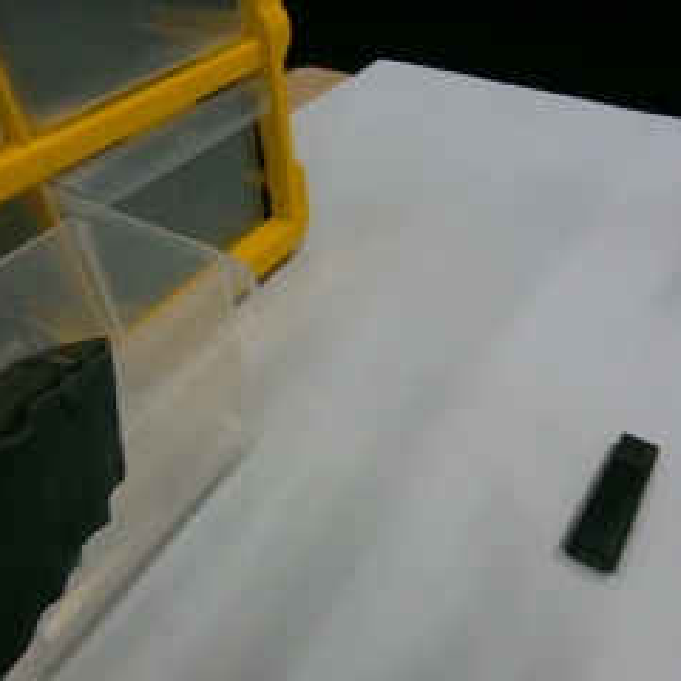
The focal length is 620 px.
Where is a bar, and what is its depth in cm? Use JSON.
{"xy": [614, 503], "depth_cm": 23.0}
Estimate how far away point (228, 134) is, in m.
0.288
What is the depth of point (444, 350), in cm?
30.1
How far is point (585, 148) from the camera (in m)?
0.445
